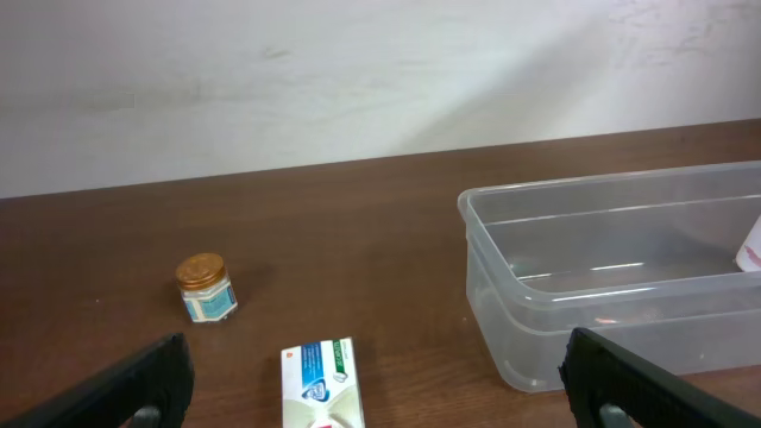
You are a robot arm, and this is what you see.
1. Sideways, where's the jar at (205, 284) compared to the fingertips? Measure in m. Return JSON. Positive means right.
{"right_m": -0.146}
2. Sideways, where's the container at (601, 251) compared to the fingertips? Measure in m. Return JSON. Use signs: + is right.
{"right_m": 0.195}
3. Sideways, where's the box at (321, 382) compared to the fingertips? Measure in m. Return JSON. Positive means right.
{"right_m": -0.039}
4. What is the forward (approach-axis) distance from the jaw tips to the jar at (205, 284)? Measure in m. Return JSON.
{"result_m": 0.188}
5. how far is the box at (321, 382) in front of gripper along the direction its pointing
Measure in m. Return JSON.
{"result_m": 0.106}
